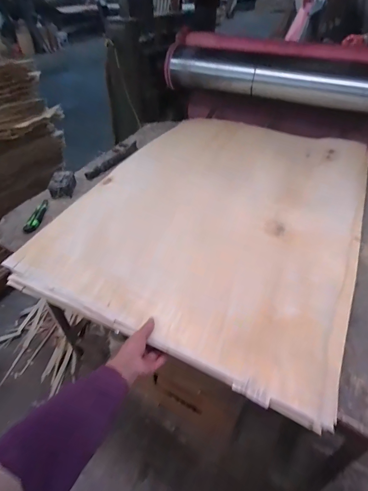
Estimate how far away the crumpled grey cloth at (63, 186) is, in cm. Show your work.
Edge pixels: (48, 185), (76, 185)
Physical size across the view ≈ 10.6 cm
Size in the image = 76 - 48 = 28 px
Focal length ≈ 290 px
Distance from the camera = focal length · physical size / size in the image = 290 · 10.6 / 28 = 109.8 cm
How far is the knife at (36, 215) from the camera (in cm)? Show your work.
Edge pixels: (48, 200), (24, 233)
Physical size across the view ≈ 14.3 cm
Size in the image = √((48 - 24)² + (233 - 200)²) = 41 px
Distance from the camera = focal length · physical size / size in the image = 290 · 14.3 / 41 = 101.1 cm
